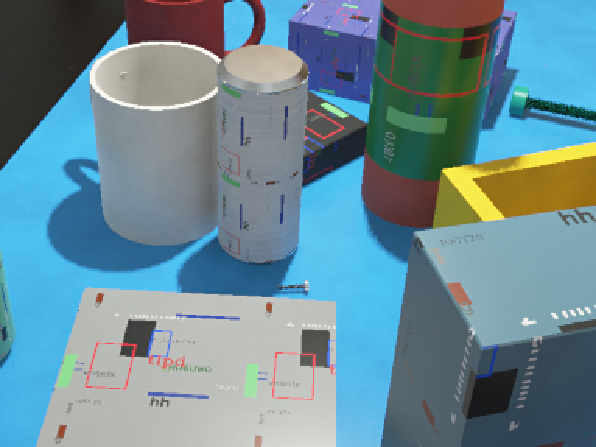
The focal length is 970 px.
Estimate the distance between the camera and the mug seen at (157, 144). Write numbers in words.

Fifty-nine centimetres

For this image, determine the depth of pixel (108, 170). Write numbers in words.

Sixty-two centimetres

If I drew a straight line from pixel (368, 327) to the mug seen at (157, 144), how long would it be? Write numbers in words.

Seventeen centimetres

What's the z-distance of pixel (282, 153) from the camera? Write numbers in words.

Fifty-seven centimetres

